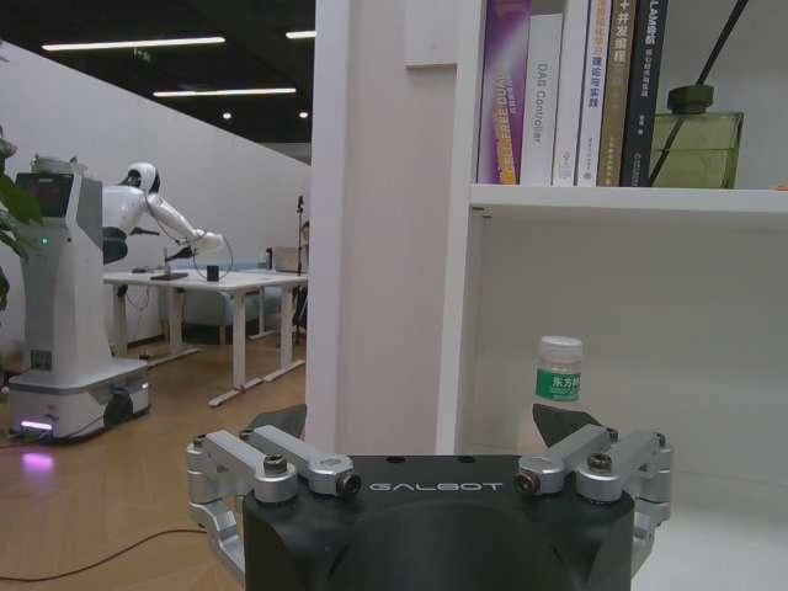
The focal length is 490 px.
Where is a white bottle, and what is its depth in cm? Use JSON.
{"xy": [559, 362], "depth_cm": 45.8}
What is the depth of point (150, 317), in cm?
442.4
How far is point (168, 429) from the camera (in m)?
2.587
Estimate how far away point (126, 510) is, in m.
1.815
